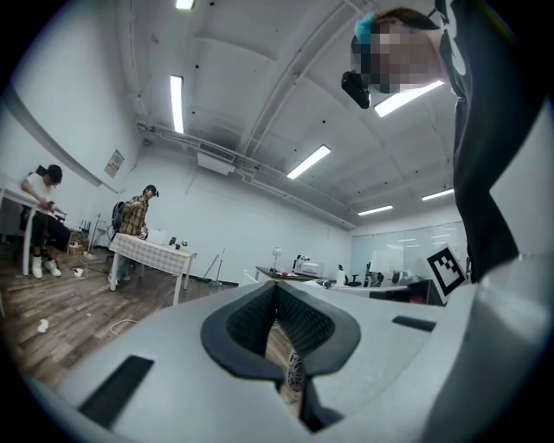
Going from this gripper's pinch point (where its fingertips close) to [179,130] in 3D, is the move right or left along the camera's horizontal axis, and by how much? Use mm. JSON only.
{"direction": "left", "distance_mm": 1872}

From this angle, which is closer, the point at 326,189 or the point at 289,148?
the point at 289,148

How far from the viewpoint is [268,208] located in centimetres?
411.9

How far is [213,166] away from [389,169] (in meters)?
5.038

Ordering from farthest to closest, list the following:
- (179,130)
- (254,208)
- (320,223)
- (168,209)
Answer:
1. (320,223)
2. (254,208)
3. (168,209)
4. (179,130)

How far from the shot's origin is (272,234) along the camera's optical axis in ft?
13.141

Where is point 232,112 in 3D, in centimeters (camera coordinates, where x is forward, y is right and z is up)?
(220.6, -88.9, 220.6)

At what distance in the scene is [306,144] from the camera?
2.979m

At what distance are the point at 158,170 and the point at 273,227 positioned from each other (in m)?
3.724

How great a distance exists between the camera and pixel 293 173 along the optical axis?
2923mm

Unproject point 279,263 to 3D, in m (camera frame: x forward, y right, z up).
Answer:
(3.930, 0.121, -1.393)

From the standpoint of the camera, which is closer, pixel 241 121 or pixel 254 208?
pixel 241 121

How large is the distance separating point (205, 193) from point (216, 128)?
169.6cm

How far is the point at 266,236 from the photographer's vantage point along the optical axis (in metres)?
3.898

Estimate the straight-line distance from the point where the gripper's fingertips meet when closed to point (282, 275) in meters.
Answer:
1.699

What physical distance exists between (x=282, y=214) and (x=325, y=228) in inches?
81.15

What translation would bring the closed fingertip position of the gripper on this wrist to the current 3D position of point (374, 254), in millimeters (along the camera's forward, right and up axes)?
(770, 785, -236)

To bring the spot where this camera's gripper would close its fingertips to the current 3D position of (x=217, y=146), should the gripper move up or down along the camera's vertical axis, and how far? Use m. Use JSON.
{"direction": "up", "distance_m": 1.662}

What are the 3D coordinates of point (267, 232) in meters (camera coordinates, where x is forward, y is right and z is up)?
(3.948, -0.224, -0.414)

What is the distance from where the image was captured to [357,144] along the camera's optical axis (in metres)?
2.615

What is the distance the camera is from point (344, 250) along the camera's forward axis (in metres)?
5.543

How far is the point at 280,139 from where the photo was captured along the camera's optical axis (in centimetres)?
296.7

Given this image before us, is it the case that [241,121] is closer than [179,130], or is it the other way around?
[179,130]

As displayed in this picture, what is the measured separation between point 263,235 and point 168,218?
263.0 cm

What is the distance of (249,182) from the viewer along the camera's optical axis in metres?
3.563

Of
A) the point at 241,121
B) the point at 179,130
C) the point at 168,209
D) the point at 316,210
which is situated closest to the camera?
the point at 179,130

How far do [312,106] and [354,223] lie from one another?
5.224 metres
